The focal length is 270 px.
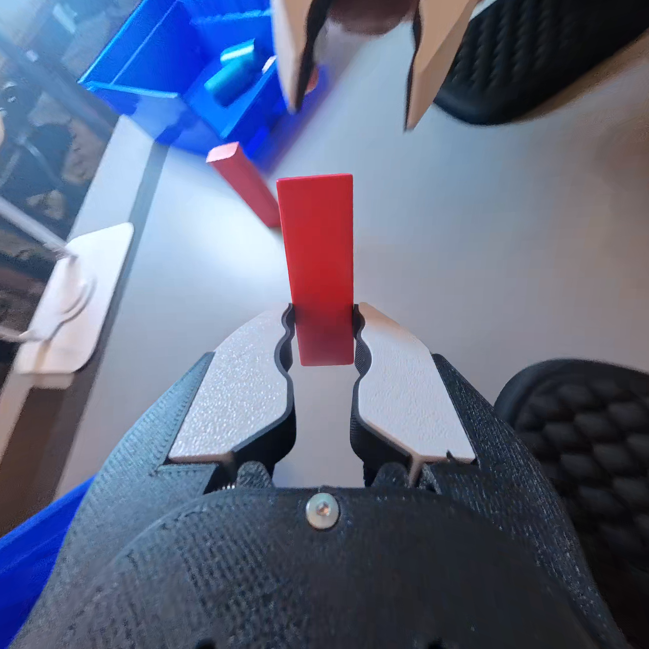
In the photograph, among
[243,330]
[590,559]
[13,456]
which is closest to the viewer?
[243,330]

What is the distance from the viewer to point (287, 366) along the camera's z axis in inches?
4.29

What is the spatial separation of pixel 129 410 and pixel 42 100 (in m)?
2.447

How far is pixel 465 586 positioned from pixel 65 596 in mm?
62

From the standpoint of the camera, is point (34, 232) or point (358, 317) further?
point (34, 232)

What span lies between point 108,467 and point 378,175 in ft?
1.000

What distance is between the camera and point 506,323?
19.6 cm

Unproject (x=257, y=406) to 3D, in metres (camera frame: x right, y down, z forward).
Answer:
(-0.018, 0.022, 0.075)

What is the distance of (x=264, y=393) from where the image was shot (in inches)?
3.09

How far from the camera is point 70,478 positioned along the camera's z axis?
29.6 cm

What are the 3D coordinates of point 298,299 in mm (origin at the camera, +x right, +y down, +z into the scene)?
(-12, -12, 126)

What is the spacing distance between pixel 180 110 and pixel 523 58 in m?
0.332

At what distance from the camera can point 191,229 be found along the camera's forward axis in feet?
1.190

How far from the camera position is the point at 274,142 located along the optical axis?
358 mm

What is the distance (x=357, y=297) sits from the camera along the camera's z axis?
0.804ft

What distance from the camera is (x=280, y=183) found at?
0.107 metres

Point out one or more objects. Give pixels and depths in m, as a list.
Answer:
- grey table (456, 228): 0.231 m
- long red pillar block (316, 245): 0.116 m

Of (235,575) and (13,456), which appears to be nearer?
(235,575)
